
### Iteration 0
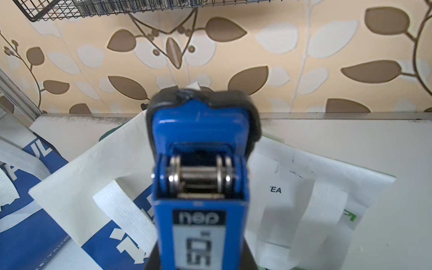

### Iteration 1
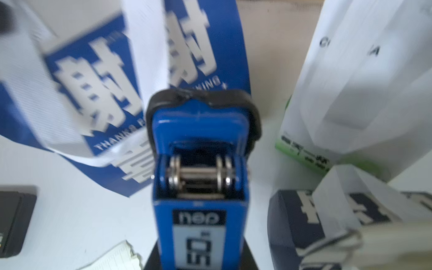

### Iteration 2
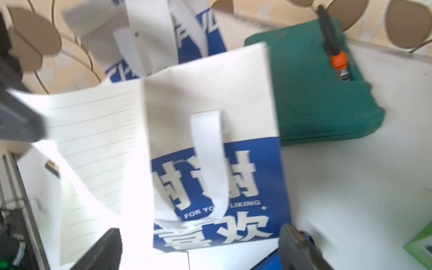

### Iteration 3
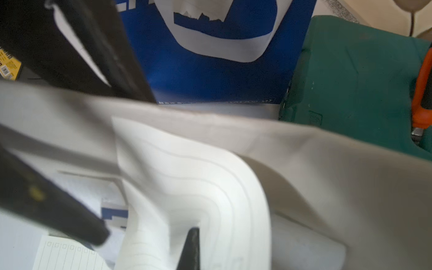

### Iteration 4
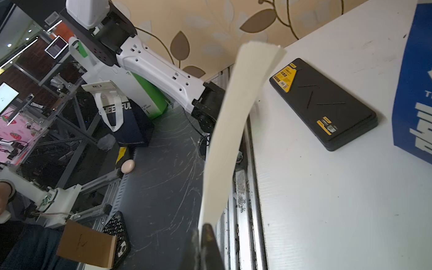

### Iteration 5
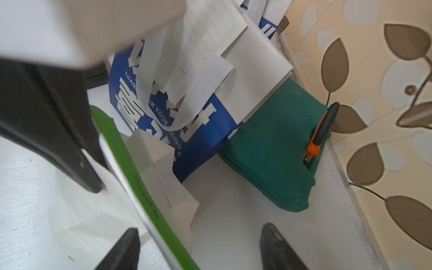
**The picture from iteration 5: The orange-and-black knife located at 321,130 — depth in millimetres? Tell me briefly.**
423 mm or so.

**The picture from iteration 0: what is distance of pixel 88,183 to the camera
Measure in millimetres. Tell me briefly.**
211 mm.

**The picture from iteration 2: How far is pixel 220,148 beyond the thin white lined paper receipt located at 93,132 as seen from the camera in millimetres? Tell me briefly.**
Approximately 72 mm.

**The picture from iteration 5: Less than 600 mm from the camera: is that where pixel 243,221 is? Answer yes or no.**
Yes.

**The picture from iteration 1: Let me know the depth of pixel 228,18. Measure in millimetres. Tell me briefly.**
Somewhere near 183 mm.

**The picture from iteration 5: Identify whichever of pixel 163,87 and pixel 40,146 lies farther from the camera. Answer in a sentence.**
Pixel 163,87 is farther.

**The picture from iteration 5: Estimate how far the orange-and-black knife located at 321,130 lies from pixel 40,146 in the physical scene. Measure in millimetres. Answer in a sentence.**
They're about 438 mm apart.

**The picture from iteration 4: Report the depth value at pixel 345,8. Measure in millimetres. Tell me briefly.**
639 mm.

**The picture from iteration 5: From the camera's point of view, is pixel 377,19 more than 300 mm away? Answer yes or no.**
Yes.

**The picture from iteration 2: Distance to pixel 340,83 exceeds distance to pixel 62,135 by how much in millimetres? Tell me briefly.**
About 240 mm.

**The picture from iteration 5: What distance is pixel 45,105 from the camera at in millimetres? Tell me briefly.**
Around 85 mm.

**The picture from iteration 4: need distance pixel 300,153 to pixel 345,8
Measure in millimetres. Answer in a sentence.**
They're about 496 mm apart.

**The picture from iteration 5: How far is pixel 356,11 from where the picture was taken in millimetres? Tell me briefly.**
Somewhere near 455 mm.

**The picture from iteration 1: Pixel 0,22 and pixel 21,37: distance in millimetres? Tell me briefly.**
12 mm

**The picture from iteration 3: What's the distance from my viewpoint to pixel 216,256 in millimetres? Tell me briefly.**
Around 74 mm.

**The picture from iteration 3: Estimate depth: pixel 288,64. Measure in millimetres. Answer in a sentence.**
It's 249 mm away.

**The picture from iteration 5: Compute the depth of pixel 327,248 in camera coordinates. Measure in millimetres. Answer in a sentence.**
That's 442 mm.

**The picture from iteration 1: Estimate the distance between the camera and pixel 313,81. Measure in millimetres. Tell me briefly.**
Depth: 181 mm.

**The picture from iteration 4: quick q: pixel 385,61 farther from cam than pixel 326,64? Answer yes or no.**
No.

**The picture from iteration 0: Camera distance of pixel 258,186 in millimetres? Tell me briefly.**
About 220 mm from the camera.

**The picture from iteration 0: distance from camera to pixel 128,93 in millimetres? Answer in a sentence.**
It's roughly 585 mm from the lens.

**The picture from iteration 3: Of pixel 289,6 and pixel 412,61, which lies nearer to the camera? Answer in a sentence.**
It's pixel 289,6.

